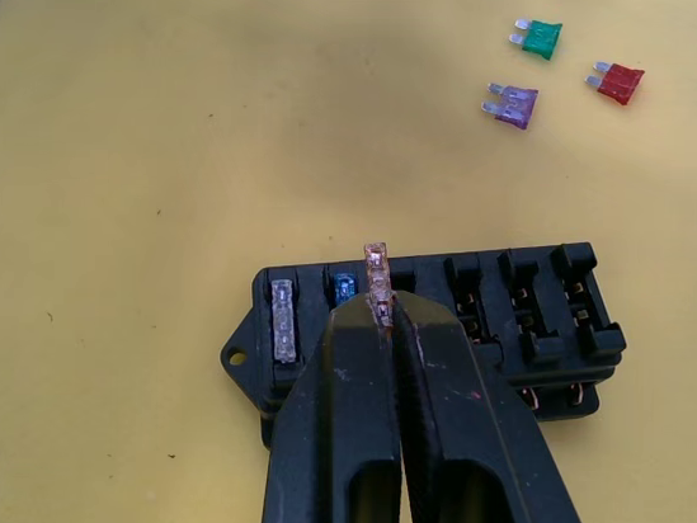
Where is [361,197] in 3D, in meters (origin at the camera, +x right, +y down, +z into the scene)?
(0.004, -0.022, 0.171)

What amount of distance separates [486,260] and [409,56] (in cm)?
10.4

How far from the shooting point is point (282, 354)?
0.120 meters

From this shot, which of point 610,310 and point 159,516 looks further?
point 610,310

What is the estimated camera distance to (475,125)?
0.190m

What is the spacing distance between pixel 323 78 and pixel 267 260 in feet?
0.267

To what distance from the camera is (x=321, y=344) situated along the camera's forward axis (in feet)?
0.244

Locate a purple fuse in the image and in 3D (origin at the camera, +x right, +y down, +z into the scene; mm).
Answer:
(511, 104), at (62, -60, 190)

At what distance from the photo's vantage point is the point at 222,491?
0.412 ft

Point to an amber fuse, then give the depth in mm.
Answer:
[376, 272], 105 mm

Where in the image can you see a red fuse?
(618,80)

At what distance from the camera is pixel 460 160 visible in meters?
0.182

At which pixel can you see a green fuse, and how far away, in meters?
(542, 38), 0.205 meters

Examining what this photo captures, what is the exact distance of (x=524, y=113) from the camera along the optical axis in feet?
0.617

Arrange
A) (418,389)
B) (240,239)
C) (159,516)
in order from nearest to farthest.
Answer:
1. (418,389)
2. (159,516)
3. (240,239)

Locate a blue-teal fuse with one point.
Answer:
(344, 290)

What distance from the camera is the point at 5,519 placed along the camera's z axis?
11.8 centimetres

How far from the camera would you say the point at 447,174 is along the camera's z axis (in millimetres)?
179

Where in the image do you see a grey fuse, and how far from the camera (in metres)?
(283, 321), 0.125 metres

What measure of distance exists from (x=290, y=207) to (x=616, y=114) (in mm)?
137

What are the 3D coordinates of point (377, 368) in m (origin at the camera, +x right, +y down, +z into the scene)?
(0.004, 0.015, 0.069)

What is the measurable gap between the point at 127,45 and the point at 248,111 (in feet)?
0.181

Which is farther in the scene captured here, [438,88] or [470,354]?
[438,88]
